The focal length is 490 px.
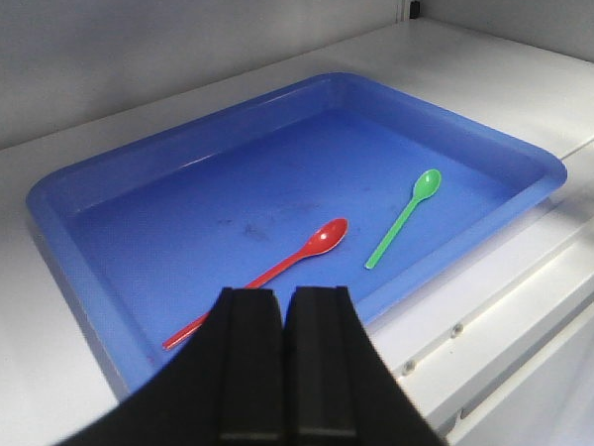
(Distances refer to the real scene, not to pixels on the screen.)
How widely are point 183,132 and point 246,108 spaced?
6.6 cm

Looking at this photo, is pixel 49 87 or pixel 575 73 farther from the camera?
pixel 575 73

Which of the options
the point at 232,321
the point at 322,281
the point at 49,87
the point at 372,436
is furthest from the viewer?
the point at 49,87

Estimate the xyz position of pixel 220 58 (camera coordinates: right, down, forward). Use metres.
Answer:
(-0.093, -0.200, 0.582)

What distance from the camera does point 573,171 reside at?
401 millimetres

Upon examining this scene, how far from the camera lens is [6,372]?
0.273 meters

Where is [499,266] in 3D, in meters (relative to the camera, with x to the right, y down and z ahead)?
(0.131, 0.028, 0.321)

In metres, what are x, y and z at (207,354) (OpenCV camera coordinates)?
(-0.015, 0.023, 0.085)

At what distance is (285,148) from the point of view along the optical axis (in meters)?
0.445

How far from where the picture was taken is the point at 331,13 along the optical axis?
0.649 meters

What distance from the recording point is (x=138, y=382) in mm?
230

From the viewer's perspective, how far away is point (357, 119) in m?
0.483

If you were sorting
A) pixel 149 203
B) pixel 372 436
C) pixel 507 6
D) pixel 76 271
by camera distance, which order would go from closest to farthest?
pixel 372 436 < pixel 76 271 < pixel 149 203 < pixel 507 6

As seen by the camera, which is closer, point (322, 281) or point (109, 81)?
point (322, 281)

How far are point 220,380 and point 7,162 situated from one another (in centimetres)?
47.2

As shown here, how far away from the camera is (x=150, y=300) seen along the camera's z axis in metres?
0.306

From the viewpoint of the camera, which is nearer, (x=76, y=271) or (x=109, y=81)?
(x=76, y=271)

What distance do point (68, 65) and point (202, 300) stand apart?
323 millimetres

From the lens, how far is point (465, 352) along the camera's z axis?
28.1 centimetres

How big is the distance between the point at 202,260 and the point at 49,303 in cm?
9.9

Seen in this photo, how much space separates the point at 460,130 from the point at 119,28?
0.356 metres

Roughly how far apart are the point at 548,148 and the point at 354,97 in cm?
18.1

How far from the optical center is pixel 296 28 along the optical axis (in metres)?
0.627
